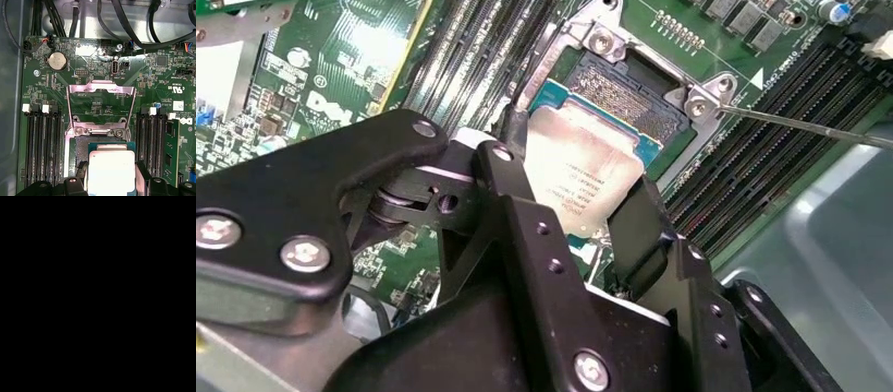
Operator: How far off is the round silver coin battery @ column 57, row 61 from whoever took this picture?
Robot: Roughly 18 cm.
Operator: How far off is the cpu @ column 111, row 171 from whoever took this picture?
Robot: Roughly 14 cm.
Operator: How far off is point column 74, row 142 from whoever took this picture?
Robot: Roughly 19 cm.
